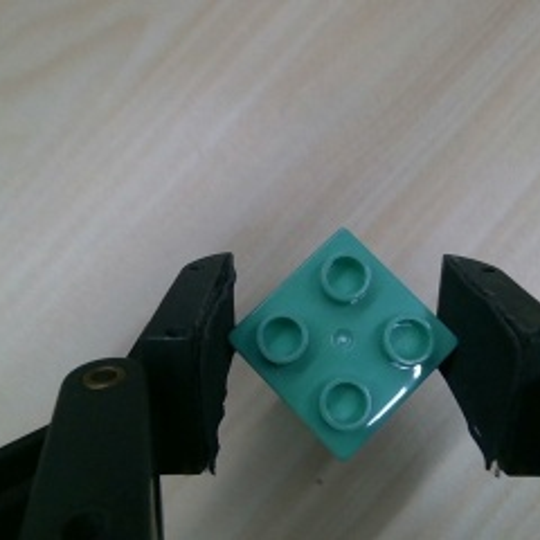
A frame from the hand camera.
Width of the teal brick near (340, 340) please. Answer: 0.030 meters
